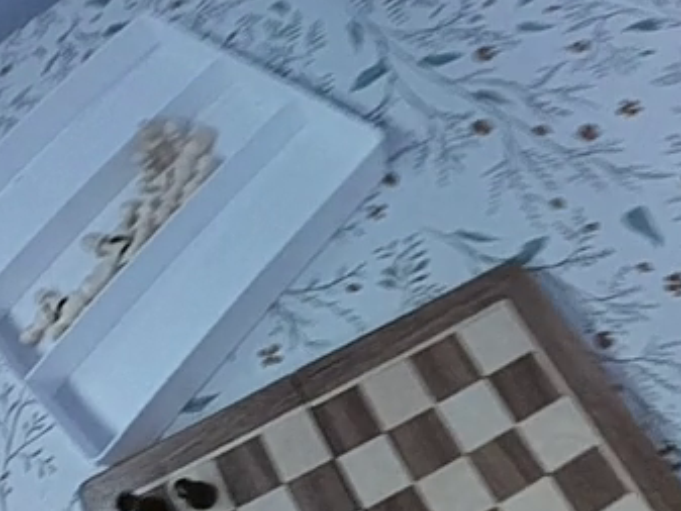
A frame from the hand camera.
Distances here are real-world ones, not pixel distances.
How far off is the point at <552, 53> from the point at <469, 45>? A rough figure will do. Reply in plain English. Straight-line distance, the point at <469, 45> to the point at <552, 53>: 6 centimetres.
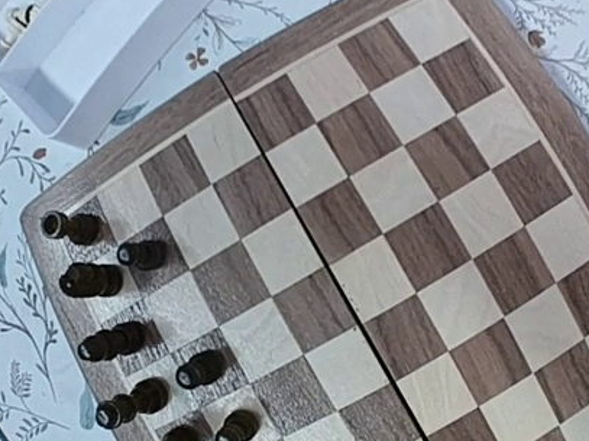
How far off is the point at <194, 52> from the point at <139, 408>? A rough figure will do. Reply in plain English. Straight-line distance, the point at <139, 408> to the point at <194, 52>: 20 centimetres.
